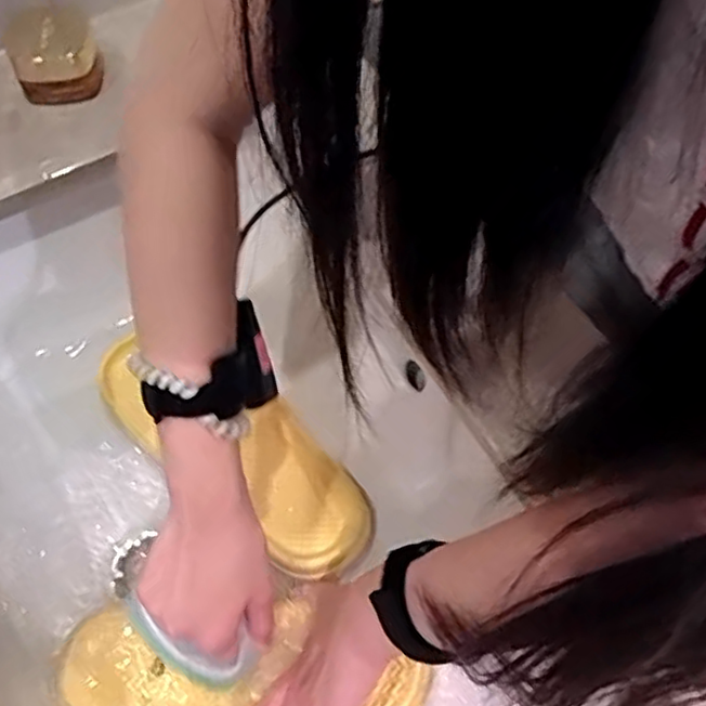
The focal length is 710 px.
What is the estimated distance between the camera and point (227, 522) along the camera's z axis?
401 millimetres

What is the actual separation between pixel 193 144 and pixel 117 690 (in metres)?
0.374

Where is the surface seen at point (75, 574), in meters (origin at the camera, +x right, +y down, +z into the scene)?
(-0.219, 0.174, 0.528)

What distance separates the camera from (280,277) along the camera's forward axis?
0.562m

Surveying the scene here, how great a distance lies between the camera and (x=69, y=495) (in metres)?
0.560

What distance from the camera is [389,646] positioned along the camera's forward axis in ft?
1.332

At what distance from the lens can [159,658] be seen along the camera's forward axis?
1.566 feet

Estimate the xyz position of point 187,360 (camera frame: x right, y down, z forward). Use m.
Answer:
(-0.088, 0.004, 0.364)

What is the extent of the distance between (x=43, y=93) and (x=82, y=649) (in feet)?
1.361

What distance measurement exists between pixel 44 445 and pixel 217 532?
24.7cm

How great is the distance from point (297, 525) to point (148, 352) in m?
0.210

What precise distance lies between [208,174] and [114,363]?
27.4cm

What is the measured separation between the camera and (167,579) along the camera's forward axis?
40.5 centimetres

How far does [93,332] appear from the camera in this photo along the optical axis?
1.946 ft

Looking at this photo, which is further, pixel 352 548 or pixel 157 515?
pixel 157 515

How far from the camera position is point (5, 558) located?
0.510 m

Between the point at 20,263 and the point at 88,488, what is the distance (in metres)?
0.193

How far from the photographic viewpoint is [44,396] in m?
0.577

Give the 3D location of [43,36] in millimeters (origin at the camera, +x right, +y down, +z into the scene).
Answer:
(-227, -231, 506)
